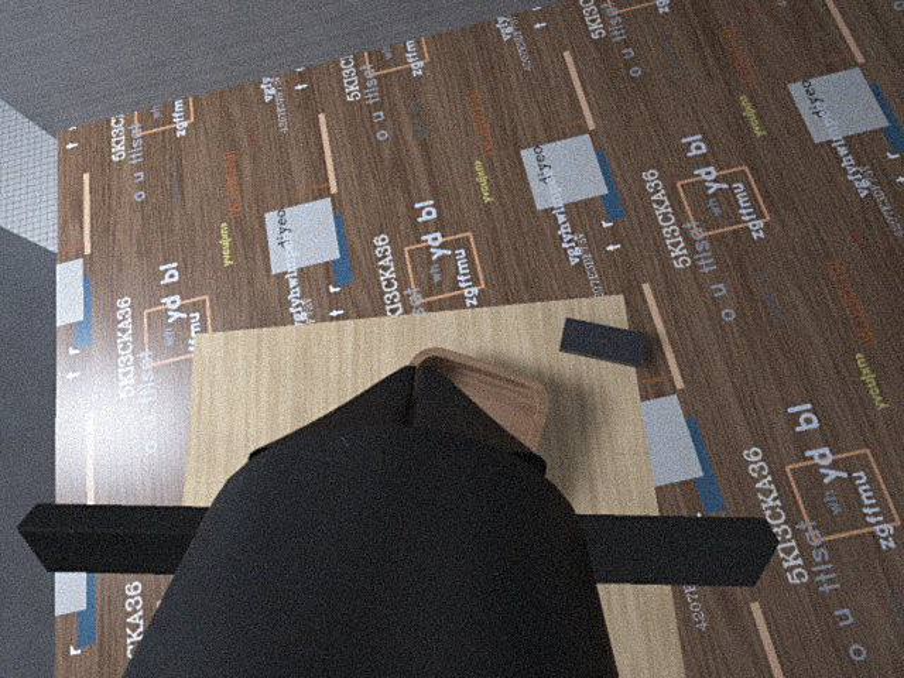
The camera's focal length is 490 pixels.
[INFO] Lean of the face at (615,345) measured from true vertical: 90°
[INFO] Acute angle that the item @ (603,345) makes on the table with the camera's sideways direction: 14°
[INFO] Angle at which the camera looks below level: 74°
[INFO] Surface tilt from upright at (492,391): 90°
